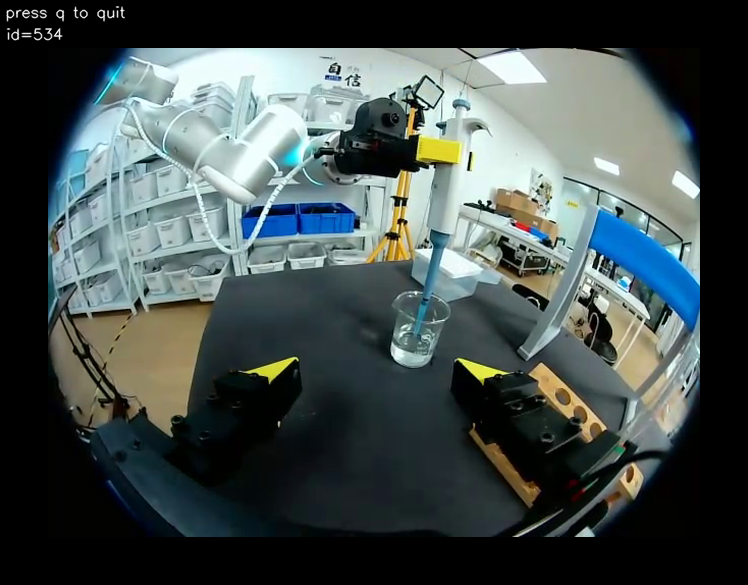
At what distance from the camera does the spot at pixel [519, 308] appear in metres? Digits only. 0.42
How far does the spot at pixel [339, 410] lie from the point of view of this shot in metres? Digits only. 0.20
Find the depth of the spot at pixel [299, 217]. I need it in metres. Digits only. 1.42
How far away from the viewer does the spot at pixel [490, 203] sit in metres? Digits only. 2.02
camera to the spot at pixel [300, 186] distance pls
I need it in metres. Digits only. 1.77
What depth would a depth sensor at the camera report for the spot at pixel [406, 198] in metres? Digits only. 1.78
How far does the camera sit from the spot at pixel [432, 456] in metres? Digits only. 0.16
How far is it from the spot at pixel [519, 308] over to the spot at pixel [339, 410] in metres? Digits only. 0.44
